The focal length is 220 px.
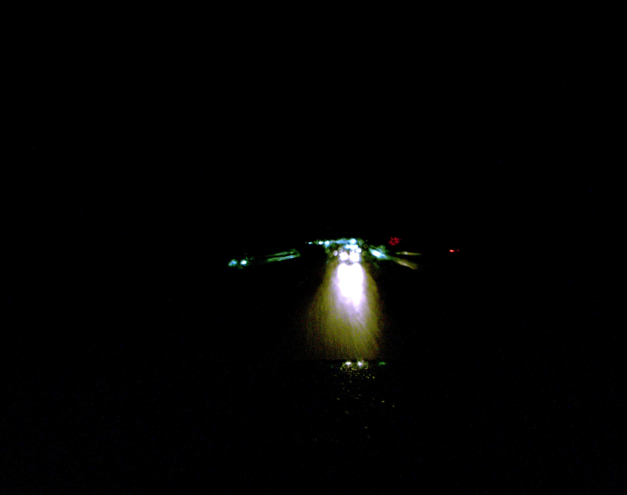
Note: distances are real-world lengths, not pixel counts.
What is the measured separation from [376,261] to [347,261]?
3.23 metres

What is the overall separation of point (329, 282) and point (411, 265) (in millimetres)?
4331

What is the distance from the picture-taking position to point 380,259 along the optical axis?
21.7m

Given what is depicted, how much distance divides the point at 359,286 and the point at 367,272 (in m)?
4.54

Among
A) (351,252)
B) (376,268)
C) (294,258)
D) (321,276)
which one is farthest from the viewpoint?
(294,258)

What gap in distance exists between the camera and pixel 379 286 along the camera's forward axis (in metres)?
9.03

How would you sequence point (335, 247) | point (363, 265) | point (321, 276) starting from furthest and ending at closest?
point (335, 247)
point (363, 265)
point (321, 276)

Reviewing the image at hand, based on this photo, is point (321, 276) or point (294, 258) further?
point (294, 258)

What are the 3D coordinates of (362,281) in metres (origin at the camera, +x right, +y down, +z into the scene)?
(2.21, 1.48, 10.18)

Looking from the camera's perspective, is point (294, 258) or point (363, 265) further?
point (294, 258)

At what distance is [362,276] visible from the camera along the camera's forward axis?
1166 centimetres

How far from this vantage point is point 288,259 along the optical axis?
24.6 m

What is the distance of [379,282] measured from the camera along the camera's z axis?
9.95m

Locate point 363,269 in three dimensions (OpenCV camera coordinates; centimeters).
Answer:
(338, 133, 1534)

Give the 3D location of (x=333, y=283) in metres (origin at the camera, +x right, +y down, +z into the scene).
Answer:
(0.86, 1.50, 9.89)

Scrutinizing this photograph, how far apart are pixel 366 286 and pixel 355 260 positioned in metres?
13.6

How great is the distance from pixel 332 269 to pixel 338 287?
6285 millimetres

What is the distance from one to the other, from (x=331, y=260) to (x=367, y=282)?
13.3m

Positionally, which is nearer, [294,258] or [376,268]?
[376,268]

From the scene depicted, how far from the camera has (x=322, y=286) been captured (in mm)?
9510

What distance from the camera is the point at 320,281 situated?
1044 centimetres

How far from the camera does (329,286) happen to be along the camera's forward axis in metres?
9.21

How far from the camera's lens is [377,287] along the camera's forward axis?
884cm
